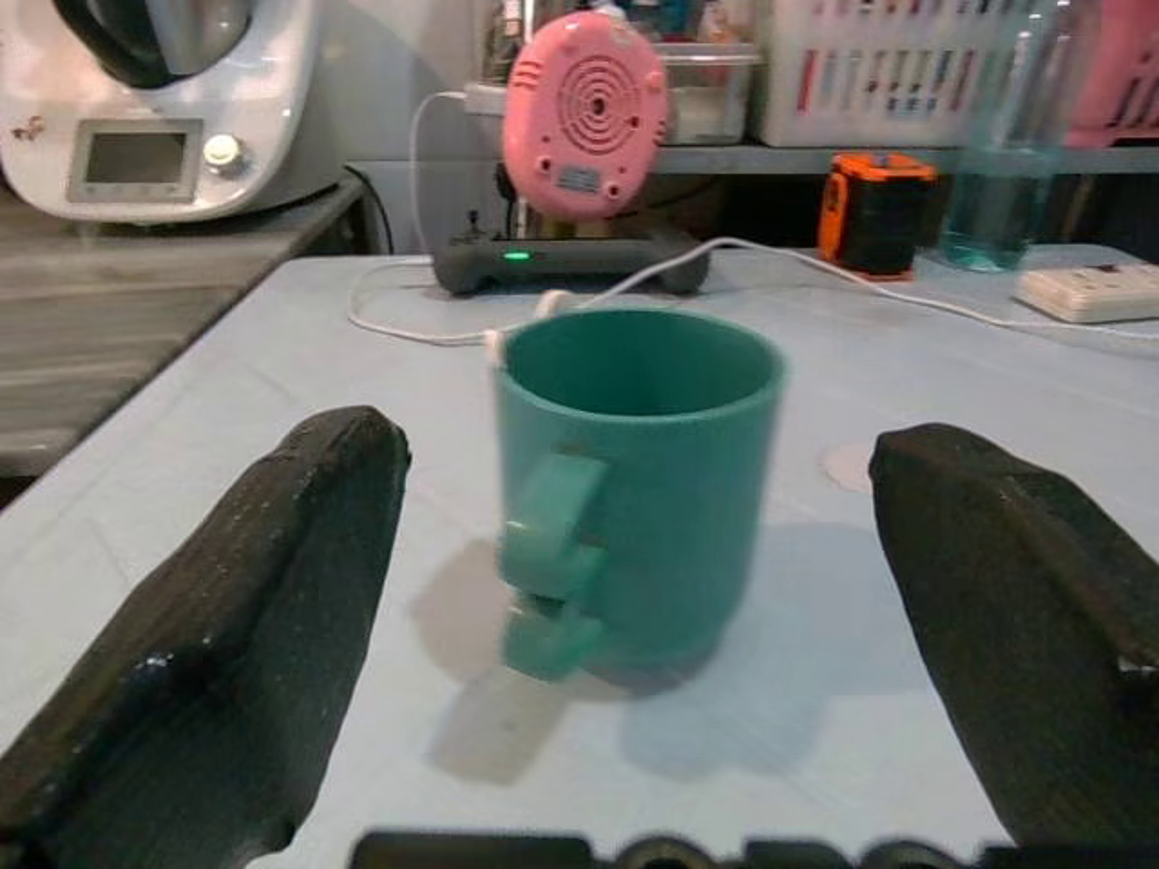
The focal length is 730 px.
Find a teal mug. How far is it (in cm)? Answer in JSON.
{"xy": [602, 448], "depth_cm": 17.1}
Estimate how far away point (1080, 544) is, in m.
0.067
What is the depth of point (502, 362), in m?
0.193
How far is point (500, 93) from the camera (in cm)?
67.4
